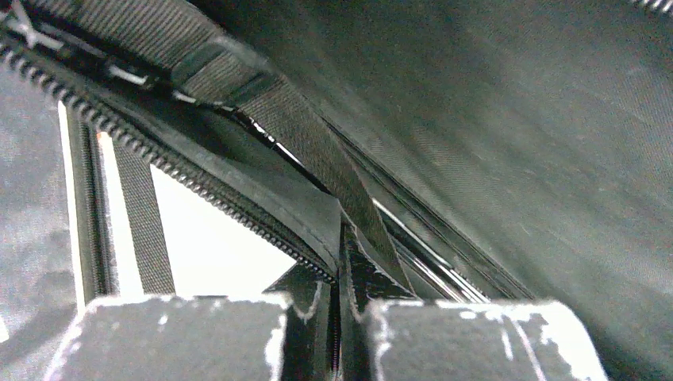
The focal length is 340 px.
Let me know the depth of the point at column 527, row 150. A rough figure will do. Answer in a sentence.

The point at column 527, row 150 is at a depth of 0.26 m.

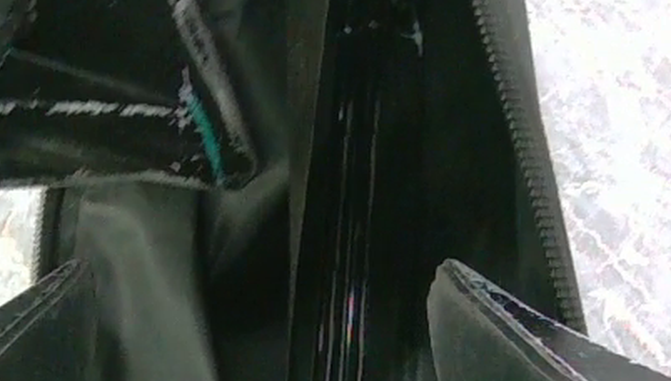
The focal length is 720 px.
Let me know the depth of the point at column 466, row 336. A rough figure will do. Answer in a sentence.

The point at column 466, row 336 is at a depth of 0.12 m.

